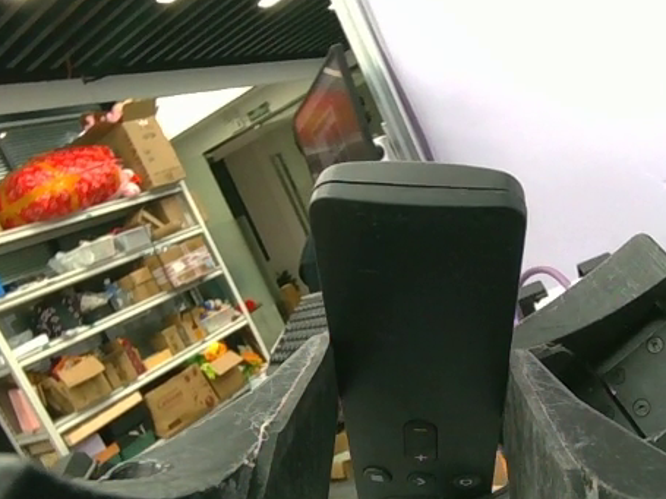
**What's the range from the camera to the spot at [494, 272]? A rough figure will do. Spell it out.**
one hundred seventeen millimetres

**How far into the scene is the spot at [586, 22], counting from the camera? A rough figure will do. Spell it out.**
six hundred fifty-eight millimetres

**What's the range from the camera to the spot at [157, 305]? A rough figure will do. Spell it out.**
four thousand one hundred twenty-five millimetres

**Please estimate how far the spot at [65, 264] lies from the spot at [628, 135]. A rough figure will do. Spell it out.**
three thousand five hundred twenty-four millimetres

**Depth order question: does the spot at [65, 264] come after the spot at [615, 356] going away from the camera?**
yes

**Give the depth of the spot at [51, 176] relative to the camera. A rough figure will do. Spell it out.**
three thousand six hundred seventy-eight millimetres

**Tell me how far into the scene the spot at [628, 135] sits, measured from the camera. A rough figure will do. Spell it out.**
six hundred sixty-five millimetres

